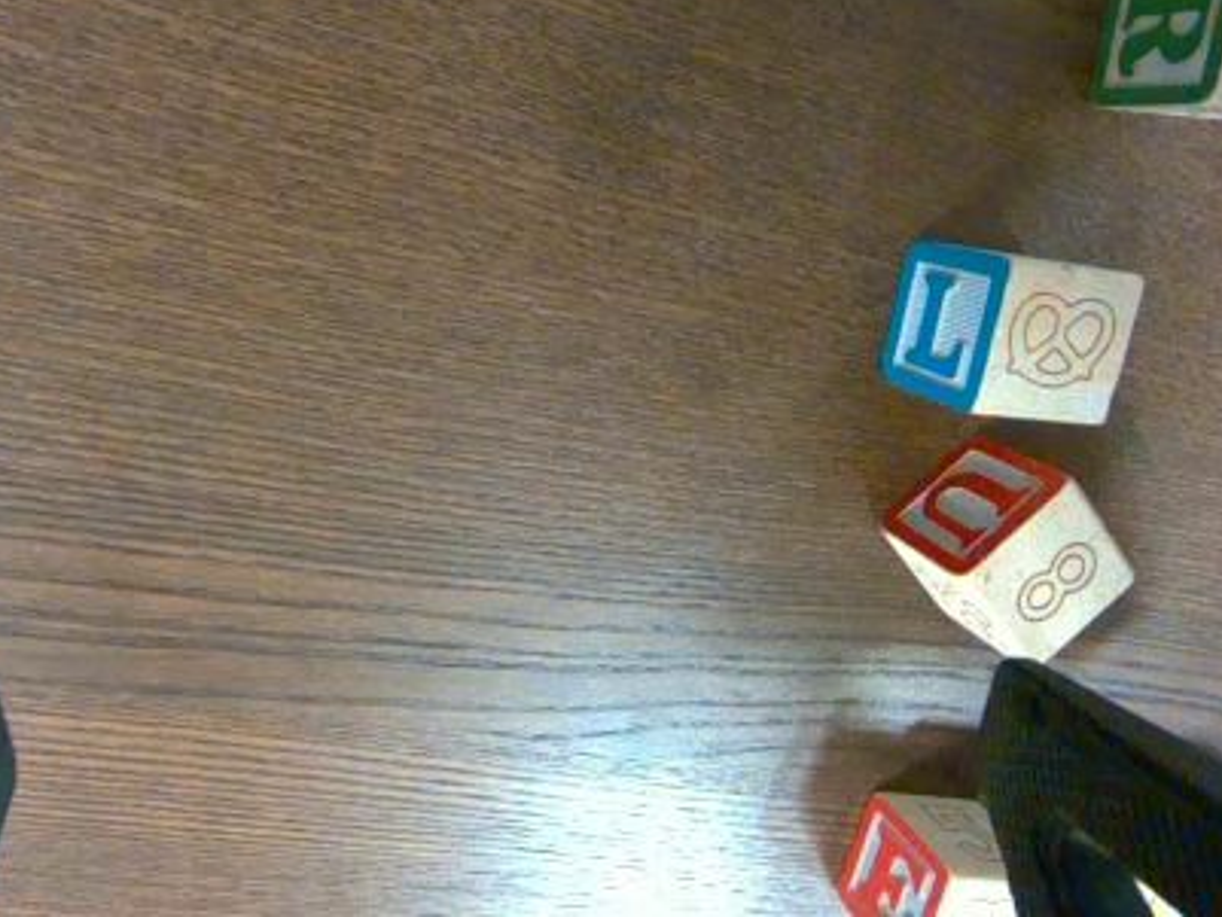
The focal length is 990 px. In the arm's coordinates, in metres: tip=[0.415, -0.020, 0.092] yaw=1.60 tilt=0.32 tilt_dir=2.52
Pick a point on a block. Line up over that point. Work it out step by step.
Block: pixel (1010, 321)
Spot straight below the gripper: (392, 442)
Gap right in the image ≈ 0.110 m
Gap up in the image ≈ 0.027 m
Image right, in the arm's axes = (cos(yaw), sin(yaw)) = (cos(1.60), sin(1.60)) = (-0.029, 1.000)
Image up, in the arm's axes = (-sin(yaw), cos(yaw)) = (-1.000, -0.029)
Move = gap right * image right + gap up * image up = 0.110 * (-0.029, 1.000) + 0.027 * (-1.000, -0.029) = (-0.030, 0.109) m
Target = tip + move = (0.415, -0.020) + (-0.030, 0.109) = (0.385, 0.089) m
Length of the move = sqrt((-0.030)^2 + 0.109^2) = 0.113 m
Lined up before the move (within 0.02 m)? 0.113 >= 0.02, so no
